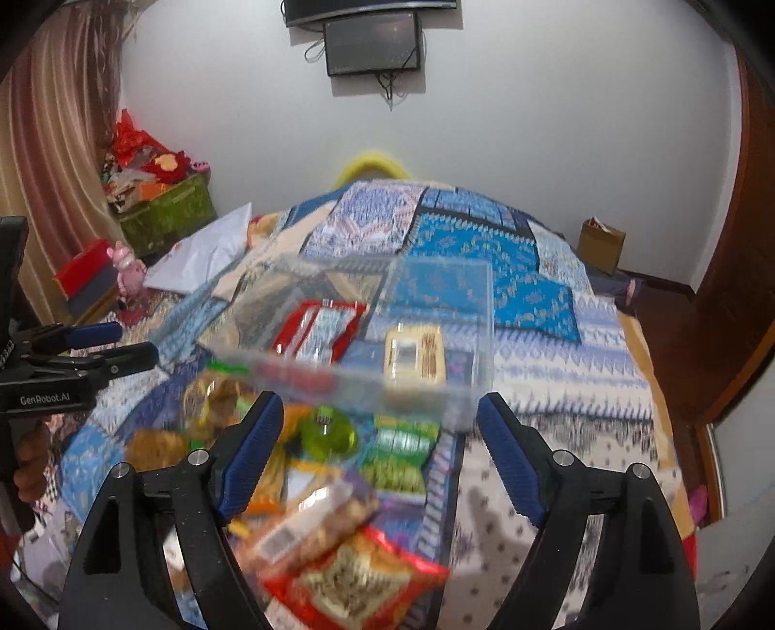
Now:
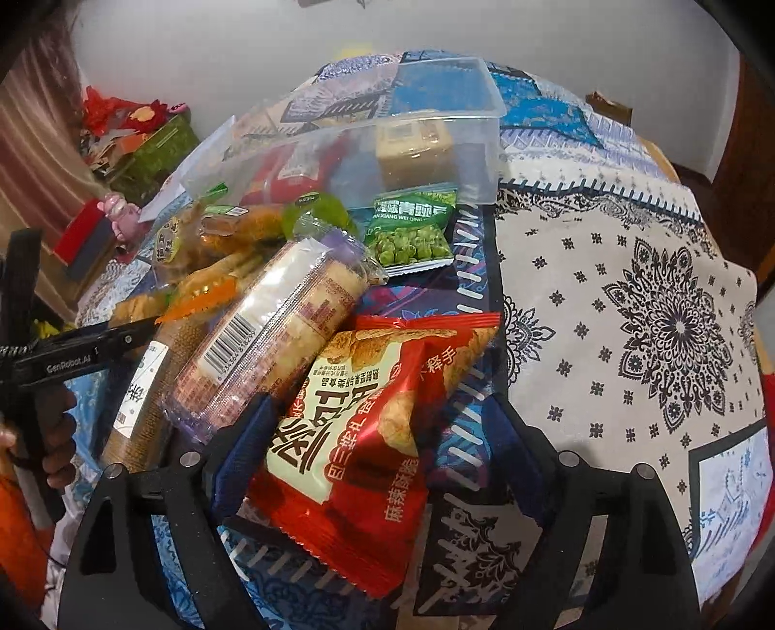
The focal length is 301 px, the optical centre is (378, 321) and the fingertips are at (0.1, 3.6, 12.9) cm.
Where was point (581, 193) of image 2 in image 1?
[543, 415]
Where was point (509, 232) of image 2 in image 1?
[471, 470]
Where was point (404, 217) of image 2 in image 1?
[397, 450]
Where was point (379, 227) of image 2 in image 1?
[377, 454]
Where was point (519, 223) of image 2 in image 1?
[480, 460]
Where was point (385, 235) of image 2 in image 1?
[380, 466]
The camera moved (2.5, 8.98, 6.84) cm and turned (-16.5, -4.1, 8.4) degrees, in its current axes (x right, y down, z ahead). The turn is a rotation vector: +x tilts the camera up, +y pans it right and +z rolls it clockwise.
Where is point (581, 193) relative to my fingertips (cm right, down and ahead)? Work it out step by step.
Match in image 1: (543, 415)
Lens distortion: too large to triangulate
Depth by eye ≈ 17.2 cm
Right of the camera ≈ 15.3 cm
Down from the camera ≈ -9.6 cm
Offset = (right, down, depth) − fingertips = (15.3, -9.6, 17.2) − (0.1, 3.6, 12.9) = (15.2, -13.2, 4.3) cm
Would the fingertips close on that exact spot? no
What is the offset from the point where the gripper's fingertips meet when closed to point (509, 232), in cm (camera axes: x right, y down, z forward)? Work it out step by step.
Match in image 1: (471, 470)
Lens distortion: too large to triangulate
Depth by eye ≈ 15.4 cm
Right of the camera ≈ 7.5 cm
Down from the camera ≈ -5.1 cm
Offset = (right, down, depth) − fingertips = (7.5, -5.1, 15.4) − (0.1, 3.6, 12.9) = (7.4, -8.7, 2.5) cm
Would the fingertips close on that exact spot? no
